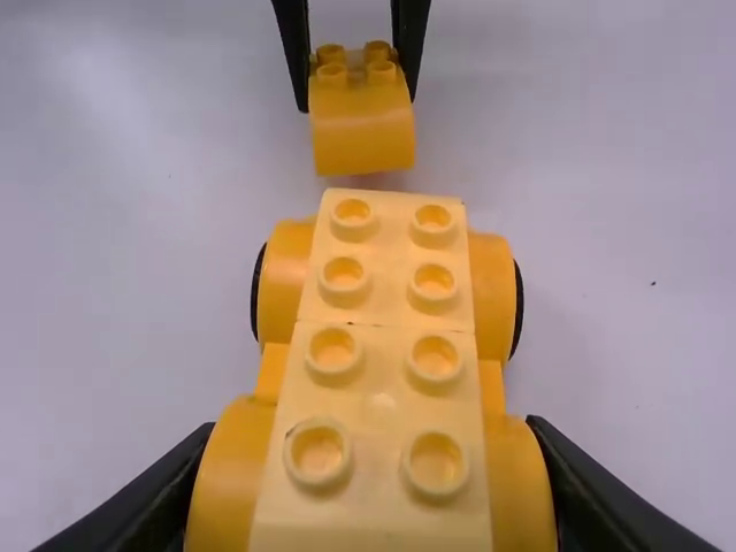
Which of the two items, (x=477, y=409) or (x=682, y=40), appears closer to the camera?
(x=477, y=409)

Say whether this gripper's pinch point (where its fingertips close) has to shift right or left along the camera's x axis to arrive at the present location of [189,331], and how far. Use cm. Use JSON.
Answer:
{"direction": "left", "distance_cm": 4.9}

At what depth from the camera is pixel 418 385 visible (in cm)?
7.2

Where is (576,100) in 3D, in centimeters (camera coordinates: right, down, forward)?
(9.1, -7.9, 19.6)

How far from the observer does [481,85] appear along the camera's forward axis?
203 mm

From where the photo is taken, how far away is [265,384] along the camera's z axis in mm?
89

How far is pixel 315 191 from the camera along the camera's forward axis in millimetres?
157

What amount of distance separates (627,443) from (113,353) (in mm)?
128

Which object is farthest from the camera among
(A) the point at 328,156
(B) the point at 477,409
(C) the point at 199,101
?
(C) the point at 199,101

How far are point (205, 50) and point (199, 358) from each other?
6.92 inches

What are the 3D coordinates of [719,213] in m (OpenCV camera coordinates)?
(0.119, -0.023, 0.152)

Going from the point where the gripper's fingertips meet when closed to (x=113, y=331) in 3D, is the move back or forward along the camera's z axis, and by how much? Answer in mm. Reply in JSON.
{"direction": "forward", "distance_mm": 26}

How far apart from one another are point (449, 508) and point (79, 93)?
0.223 meters

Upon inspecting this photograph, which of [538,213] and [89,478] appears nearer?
[89,478]

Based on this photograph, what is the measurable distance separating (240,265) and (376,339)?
0.235 feet

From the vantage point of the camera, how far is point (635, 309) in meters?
0.127

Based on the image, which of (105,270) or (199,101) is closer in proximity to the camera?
(105,270)

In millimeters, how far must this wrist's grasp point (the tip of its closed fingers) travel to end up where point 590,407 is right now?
55

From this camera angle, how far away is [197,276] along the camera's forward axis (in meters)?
0.133

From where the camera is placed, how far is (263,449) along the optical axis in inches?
2.83

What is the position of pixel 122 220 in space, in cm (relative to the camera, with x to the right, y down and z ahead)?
(-8.1, -2.0, 14.7)

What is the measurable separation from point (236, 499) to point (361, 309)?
1.42 inches

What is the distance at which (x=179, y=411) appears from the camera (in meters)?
0.107

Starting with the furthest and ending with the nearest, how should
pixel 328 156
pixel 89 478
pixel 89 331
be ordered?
1. pixel 328 156
2. pixel 89 331
3. pixel 89 478

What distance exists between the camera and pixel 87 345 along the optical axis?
118 mm

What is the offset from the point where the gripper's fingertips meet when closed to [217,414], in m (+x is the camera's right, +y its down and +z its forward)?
(-0.037, -0.003, 0.012)

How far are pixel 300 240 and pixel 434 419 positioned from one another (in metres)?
0.049
